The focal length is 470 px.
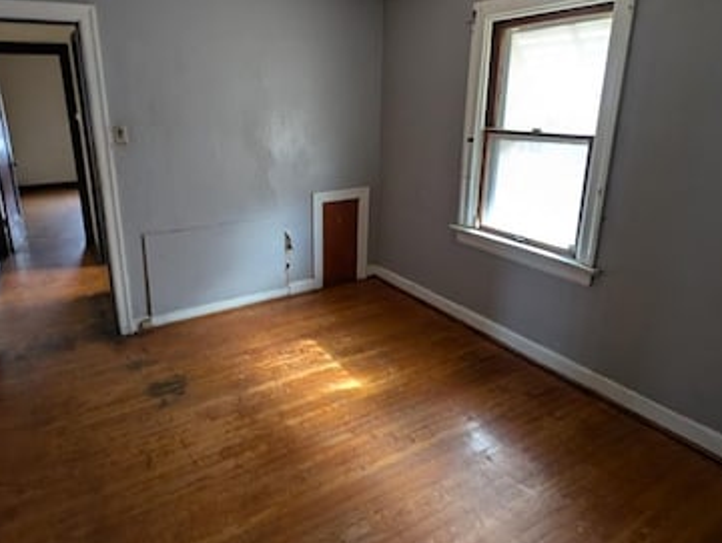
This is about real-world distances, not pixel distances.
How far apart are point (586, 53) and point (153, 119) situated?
2.50 metres

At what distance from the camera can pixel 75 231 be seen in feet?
17.8

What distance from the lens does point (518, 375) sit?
2.89m

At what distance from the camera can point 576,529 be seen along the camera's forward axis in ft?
6.44

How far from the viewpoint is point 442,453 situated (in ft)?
7.46

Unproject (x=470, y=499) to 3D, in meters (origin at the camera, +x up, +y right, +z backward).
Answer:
(-0.89, 0.41, -2.05)

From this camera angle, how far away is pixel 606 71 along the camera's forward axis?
2323 millimetres

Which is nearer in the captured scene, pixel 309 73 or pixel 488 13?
pixel 488 13

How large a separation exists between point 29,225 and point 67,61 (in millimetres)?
2406

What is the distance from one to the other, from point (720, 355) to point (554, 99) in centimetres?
144

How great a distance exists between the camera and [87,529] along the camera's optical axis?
1756mm

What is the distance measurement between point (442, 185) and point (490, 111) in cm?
62

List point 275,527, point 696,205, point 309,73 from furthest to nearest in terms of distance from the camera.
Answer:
point 309,73 > point 696,205 > point 275,527

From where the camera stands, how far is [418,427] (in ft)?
7.95

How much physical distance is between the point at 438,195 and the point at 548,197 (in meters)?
0.81

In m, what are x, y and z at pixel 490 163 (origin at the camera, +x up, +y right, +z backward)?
(0.72, 0.80, -3.08)

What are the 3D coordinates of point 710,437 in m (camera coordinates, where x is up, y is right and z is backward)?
(-0.70, 1.50, -2.37)

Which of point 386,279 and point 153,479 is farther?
point 386,279

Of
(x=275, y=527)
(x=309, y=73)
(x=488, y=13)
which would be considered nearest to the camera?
(x=275, y=527)

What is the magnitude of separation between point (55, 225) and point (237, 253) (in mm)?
3843

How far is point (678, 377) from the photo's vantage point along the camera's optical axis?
7.96ft

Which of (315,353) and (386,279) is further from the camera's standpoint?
(386,279)

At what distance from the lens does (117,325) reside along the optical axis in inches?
124
